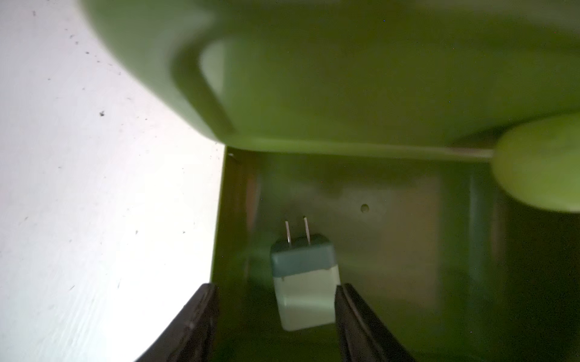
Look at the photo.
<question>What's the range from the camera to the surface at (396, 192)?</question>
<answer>158 millimetres.</answer>
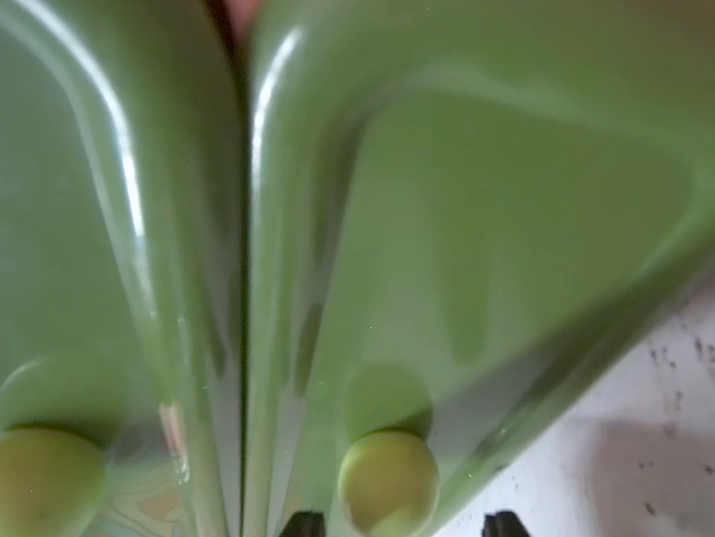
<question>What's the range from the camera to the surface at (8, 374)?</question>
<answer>78 millimetres.</answer>
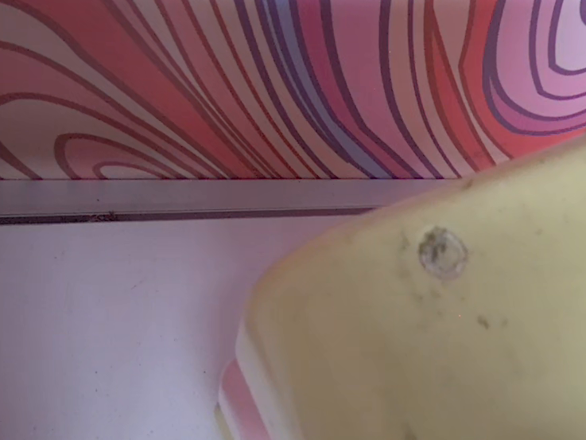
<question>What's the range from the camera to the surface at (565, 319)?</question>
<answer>95 millimetres.</answer>
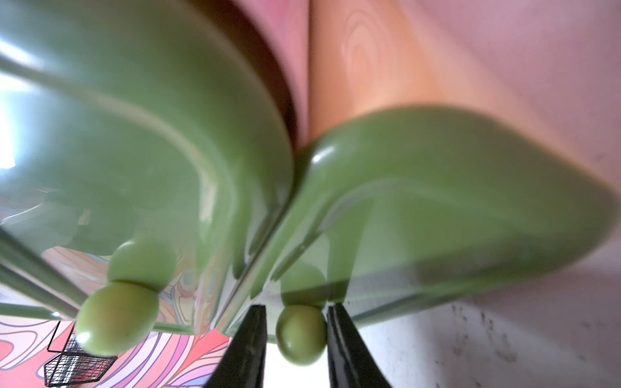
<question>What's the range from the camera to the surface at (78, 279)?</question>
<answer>90 millimetres.</answer>
